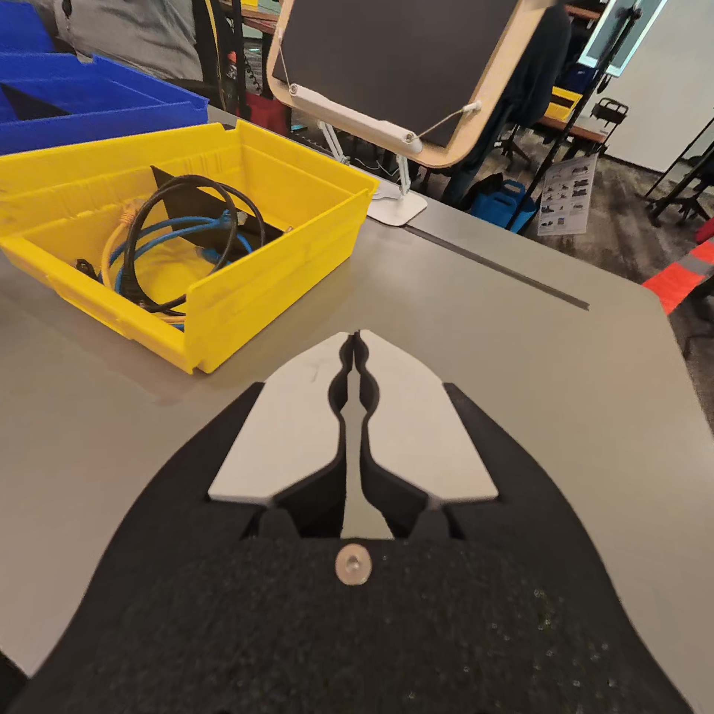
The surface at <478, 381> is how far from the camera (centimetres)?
The depth is 32.2 centimetres.
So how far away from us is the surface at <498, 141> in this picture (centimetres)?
349.5 centimetres or so.
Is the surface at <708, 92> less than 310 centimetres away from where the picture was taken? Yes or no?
no
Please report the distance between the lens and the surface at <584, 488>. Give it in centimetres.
About 26.3 centimetres from the camera.
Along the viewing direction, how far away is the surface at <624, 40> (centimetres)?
I'd estimate 114.5 centimetres.
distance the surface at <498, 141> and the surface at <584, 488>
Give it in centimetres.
About 441.4 centimetres apart.
